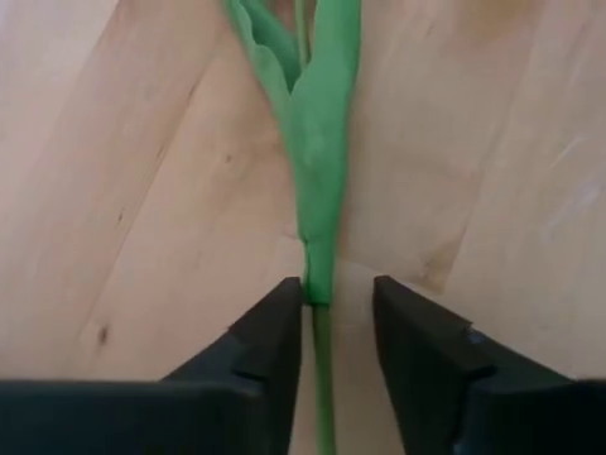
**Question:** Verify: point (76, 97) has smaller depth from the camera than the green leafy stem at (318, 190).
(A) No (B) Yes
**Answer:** A

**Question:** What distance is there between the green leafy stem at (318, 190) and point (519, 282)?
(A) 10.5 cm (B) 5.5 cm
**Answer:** B

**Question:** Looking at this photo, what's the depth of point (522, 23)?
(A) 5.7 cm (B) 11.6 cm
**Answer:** B

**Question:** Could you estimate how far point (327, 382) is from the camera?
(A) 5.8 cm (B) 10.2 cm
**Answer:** B

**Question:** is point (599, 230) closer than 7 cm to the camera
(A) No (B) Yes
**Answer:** A

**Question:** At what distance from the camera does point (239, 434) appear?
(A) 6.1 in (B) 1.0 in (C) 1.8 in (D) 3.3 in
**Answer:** C

